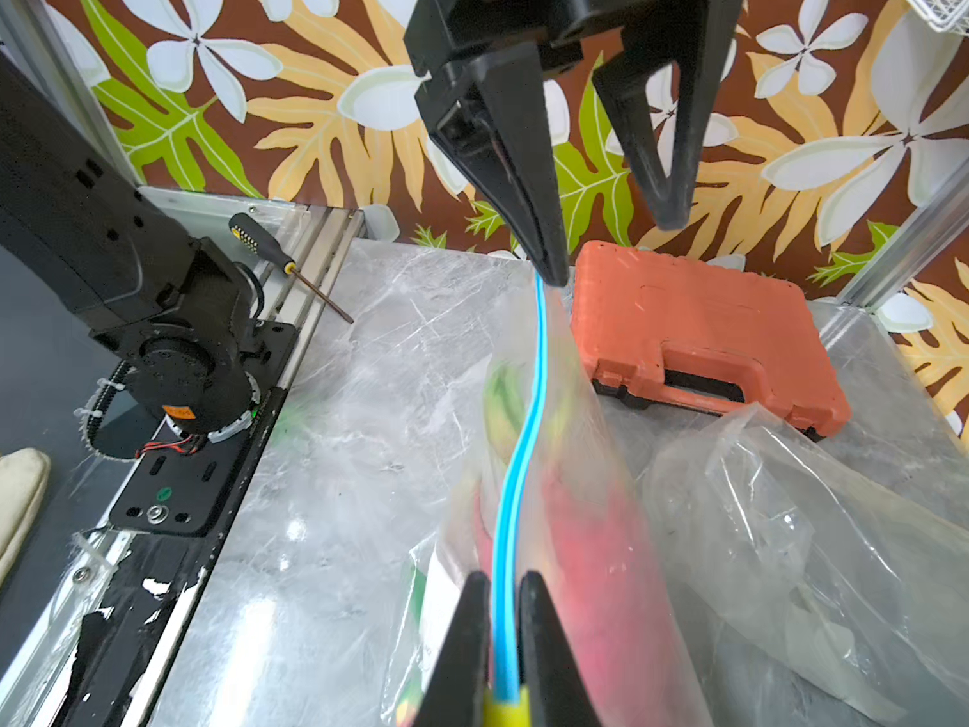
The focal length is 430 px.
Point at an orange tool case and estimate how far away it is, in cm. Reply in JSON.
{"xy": [691, 334], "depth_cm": 44.1}
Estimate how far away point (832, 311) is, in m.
0.589
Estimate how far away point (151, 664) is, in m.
0.278
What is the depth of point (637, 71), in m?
0.181
